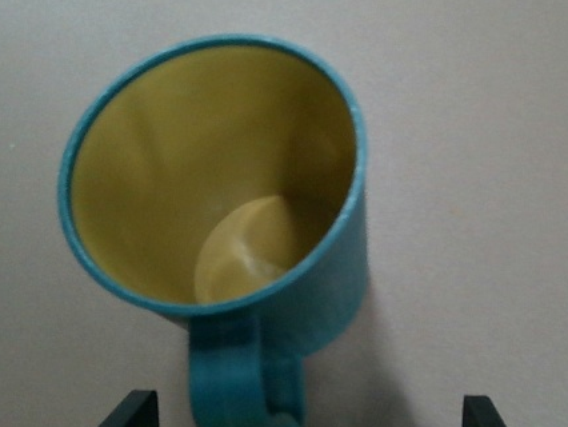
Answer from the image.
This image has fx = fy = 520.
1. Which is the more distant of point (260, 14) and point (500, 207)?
point (260, 14)
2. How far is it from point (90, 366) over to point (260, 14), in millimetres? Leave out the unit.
196
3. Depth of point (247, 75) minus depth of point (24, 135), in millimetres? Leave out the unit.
-115
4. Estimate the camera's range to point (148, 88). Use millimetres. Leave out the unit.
158
